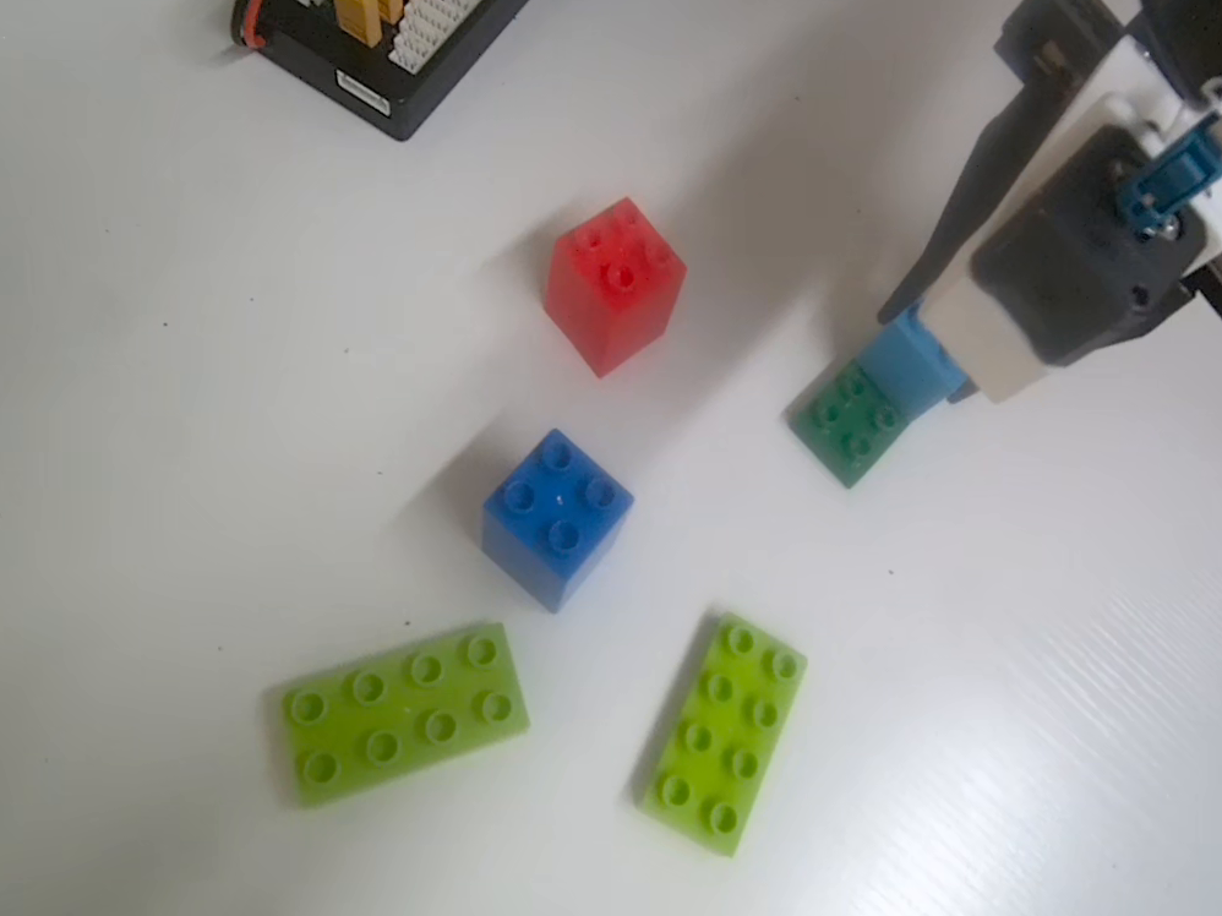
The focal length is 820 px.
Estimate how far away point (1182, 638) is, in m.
0.314
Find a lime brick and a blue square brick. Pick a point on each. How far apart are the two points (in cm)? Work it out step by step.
Lime brick: pixel (415, 707), depth ~ 23.1 cm
Blue square brick: pixel (555, 512), depth ~ 23.3 cm
Offset in the image plane ~ 6.5 cm
Depth offset = 23.3 - 23.1 = 0.2 cm
Straight-line distance = sqrt(offset in the image plane**2 + depth offset**2) = sqrt(6.5**2 + 0.2**2) = 6.5 cm
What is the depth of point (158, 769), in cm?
22.0
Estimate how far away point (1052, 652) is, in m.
0.298
